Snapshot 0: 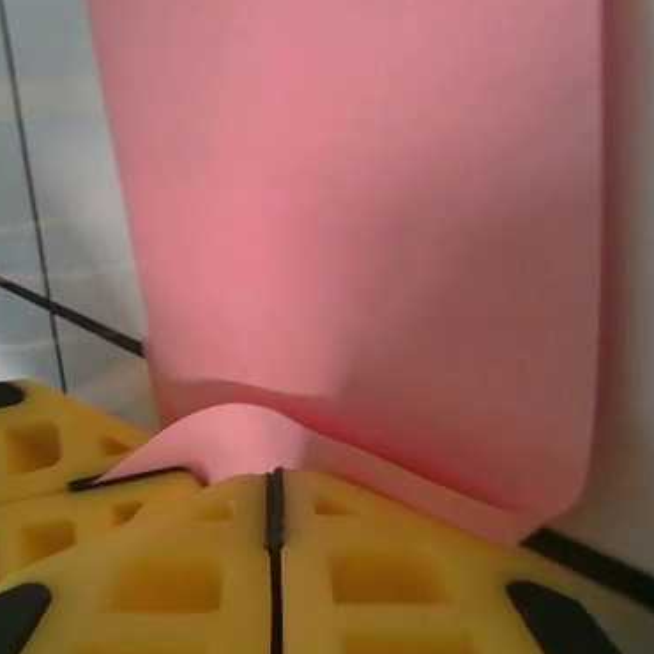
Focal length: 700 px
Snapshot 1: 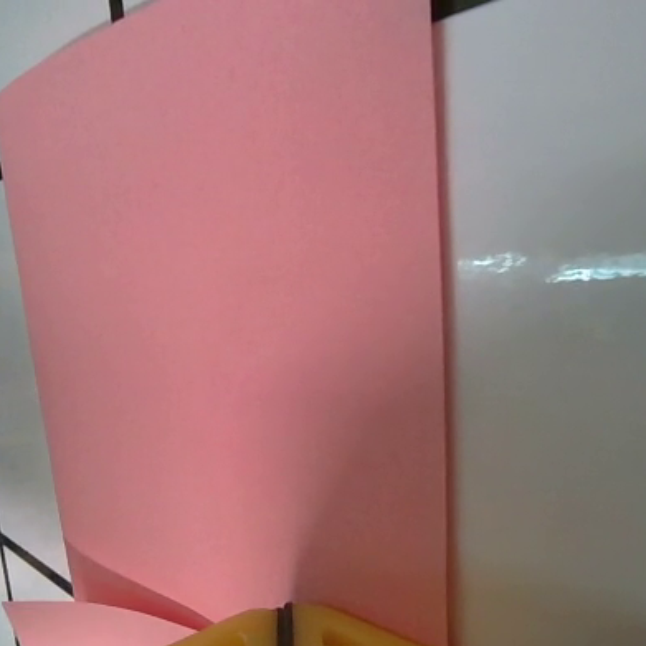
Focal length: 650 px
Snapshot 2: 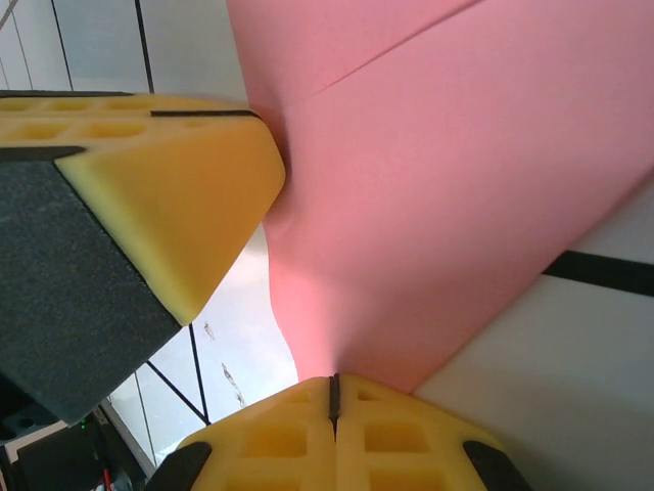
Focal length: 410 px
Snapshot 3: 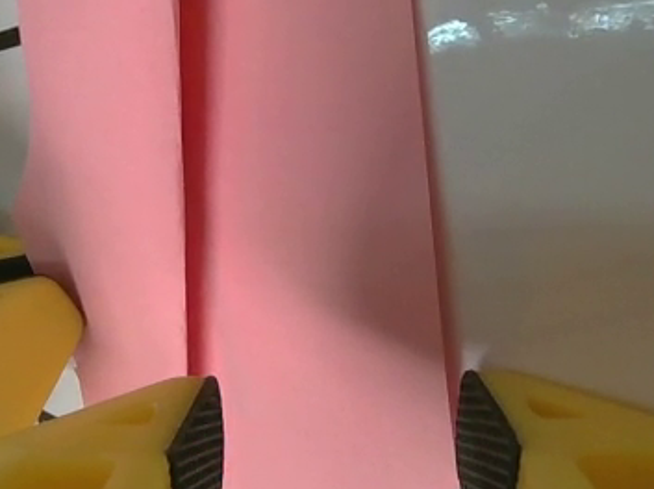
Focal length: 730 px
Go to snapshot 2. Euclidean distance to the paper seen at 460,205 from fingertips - 5.5 centimeters
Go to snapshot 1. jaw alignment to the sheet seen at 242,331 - Left: 0.6 centimeters and up: 4.1 centimeters
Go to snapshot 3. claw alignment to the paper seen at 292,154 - Left: 0.7 centimeters and up: 2.4 centimeters
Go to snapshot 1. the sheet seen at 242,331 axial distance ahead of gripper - 1.8 centimeters
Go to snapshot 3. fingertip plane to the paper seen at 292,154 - 2.5 centimeters
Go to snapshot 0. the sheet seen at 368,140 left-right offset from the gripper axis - Right: 1.1 centimeters
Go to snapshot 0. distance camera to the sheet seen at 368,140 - 8.6 centimeters
